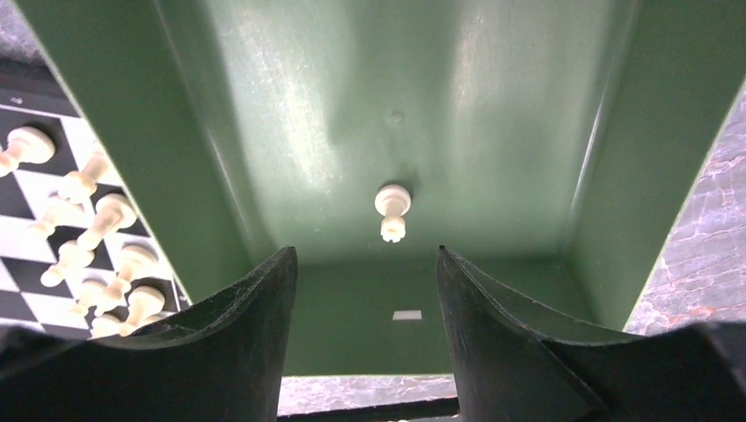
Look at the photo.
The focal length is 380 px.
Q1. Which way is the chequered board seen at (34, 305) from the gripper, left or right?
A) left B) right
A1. A

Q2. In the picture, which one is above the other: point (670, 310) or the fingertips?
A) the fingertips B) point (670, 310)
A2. A

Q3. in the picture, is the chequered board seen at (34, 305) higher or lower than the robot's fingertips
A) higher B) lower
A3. B

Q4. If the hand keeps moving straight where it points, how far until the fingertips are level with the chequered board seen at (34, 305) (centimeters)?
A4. 2.5 centimeters

